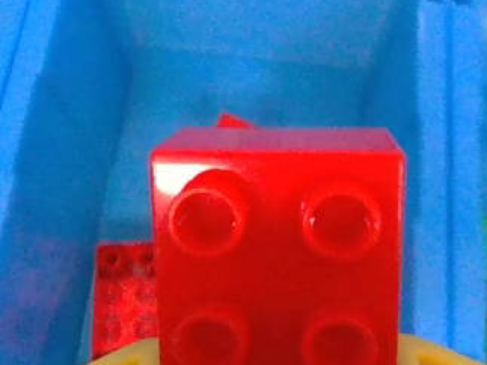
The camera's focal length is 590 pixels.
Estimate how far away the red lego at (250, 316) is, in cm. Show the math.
Real size ≈ 3.1 cm
Edges: (159, 316), (397, 316)
Size in pixels = 397 - 159 = 238 px
Depth = focal length * real size / size in pixels = 590 * 3.1 / 238 = 7.7 cm
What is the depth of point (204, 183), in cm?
7.1
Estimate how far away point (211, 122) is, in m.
0.31
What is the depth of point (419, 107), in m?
0.20
